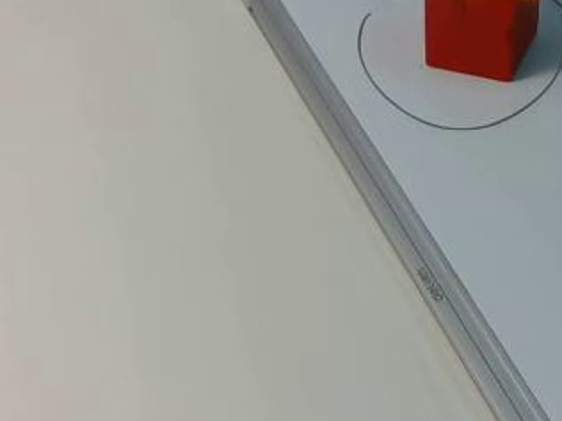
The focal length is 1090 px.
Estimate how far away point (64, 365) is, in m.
0.487
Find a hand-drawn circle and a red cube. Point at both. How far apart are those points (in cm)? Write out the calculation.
Hand-drawn circle: at (438, 98), depth ≈ 59.3 cm
Red cube: at (477, 36), depth ≈ 58.2 cm
Offset across the image ≈ 3.7 cm
Depth offset = 59.3 - 58.2 = 1.1 cm
Distance = sqrt(offset across the image^2 + depth offset^2) = sqrt(3.7^2 + 1.1^2) = 3.9 cm
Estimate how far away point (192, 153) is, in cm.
57.8
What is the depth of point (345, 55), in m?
0.621
